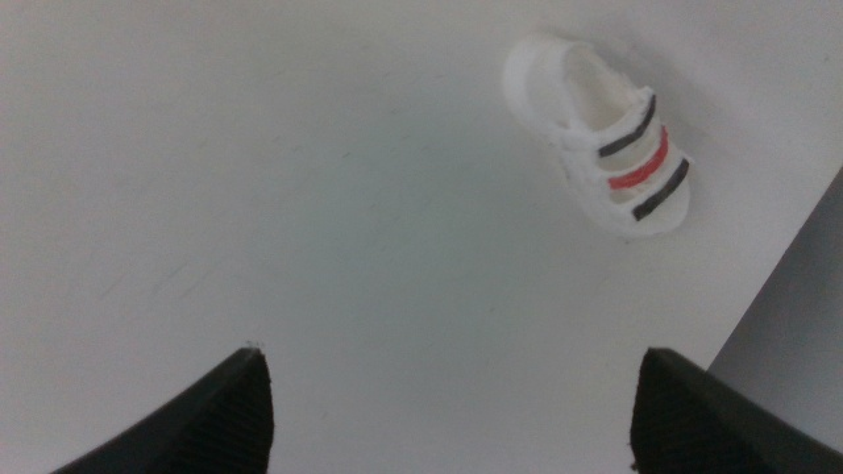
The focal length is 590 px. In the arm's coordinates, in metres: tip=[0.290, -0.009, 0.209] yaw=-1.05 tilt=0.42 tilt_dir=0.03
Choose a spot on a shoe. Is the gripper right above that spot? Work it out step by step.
Shoe: at (606, 132)
Where the gripper would land: (357, 307)
Error right in the picture ≈ 0.110 m
Error up in the picture ≈ 0.085 m
Picture right, in the arm's axes = (cos(yaw), sin(yaw)) = (cos(-1.05), sin(-1.05)) = (0.498, -0.867)
Picture up, in the arm's axes = (-sin(yaw), cos(yaw)) = (0.867, 0.498)
Move = error right · picture right + error up · picture up = 0.110 · (0.498, -0.867) + 0.085 · (0.867, 0.498) = (0.128, -0.053) m
Target = tip + move = (0.290, -0.009) + (0.128, -0.053) = (0.418, -0.062) m
Distance to move = √(0.128² + (-0.053)²) = 0.139 m
Lined up (within 0.02 m)? 0.139 ≥ 0.02, so no
